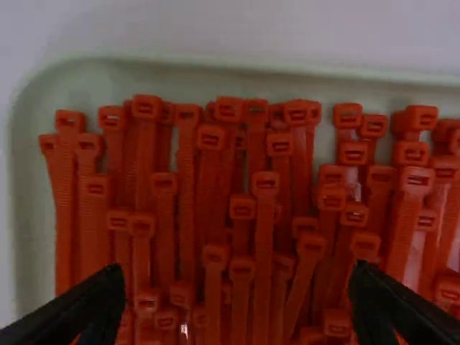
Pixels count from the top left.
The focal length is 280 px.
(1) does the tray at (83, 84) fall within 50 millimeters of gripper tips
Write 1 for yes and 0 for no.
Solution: 0
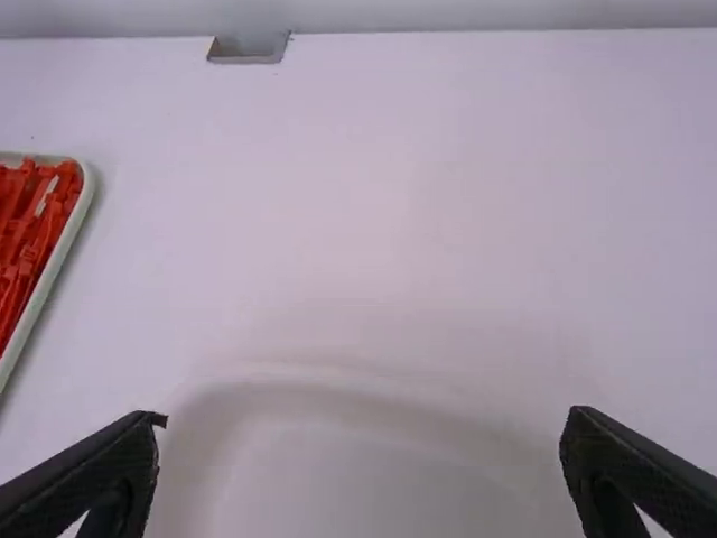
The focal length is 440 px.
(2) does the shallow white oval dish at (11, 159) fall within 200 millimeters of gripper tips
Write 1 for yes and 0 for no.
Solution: 0
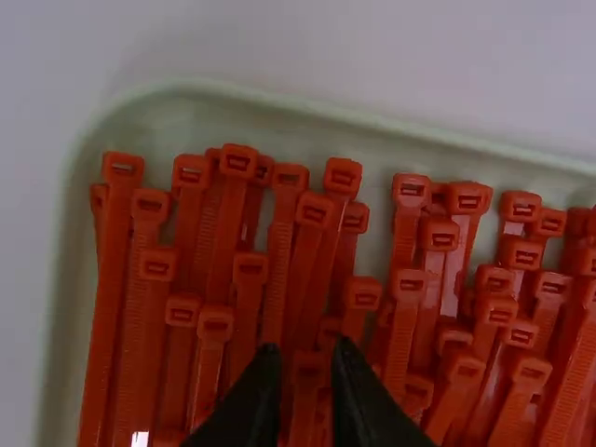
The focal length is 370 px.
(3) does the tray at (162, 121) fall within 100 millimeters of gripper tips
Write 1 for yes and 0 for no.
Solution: 1
